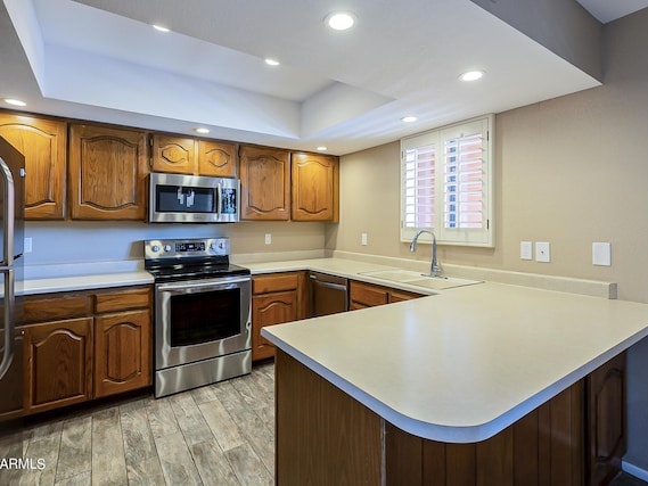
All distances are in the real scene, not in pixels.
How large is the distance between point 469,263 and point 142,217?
2507 mm

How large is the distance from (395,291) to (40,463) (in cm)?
220

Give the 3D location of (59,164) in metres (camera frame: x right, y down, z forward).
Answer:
(-1.80, -0.54, 2.43)

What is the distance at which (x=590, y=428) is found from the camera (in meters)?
1.40

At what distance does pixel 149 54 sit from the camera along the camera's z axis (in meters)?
2.26

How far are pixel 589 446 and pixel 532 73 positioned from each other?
1672 mm

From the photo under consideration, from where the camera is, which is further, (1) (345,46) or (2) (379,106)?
(2) (379,106)

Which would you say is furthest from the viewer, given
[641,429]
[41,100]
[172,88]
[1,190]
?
[172,88]

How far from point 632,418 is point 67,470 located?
2869 millimetres

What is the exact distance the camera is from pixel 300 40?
1.44m

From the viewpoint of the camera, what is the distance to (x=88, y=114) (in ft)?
7.83

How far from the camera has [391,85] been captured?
189 cm

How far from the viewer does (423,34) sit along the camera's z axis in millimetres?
1382

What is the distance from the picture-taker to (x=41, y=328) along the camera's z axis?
218cm

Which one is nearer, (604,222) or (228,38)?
(228,38)

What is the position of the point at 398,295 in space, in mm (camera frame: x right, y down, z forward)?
(503, 356, 2385)

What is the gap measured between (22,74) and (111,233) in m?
1.37

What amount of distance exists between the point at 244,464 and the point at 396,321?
1169 millimetres

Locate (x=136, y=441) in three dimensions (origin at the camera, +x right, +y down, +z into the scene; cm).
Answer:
(-109, 115, 205)

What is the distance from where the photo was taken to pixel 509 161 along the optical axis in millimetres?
2271

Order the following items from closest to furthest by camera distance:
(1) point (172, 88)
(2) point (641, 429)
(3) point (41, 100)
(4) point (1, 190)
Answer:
(4) point (1, 190) → (2) point (641, 429) → (3) point (41, 100) → (1) point (172, 88)

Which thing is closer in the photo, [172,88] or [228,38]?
[228,38]

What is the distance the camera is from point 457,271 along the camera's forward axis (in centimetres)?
263
